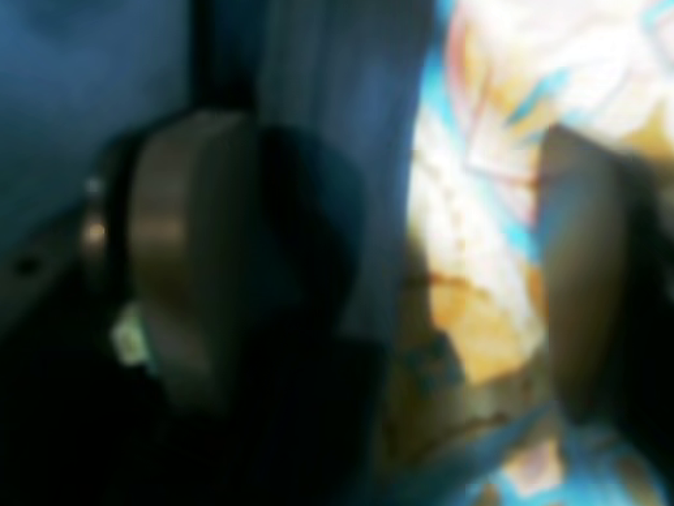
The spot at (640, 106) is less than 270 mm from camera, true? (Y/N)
Y.
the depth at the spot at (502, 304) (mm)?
Approx. 127 mm.
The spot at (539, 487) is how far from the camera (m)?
Approx. 0.133 m.
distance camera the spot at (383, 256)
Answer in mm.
Approx. 113 mm.
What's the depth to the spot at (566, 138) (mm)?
Approx. 111 mm.
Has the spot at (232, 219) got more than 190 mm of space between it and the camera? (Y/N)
N.
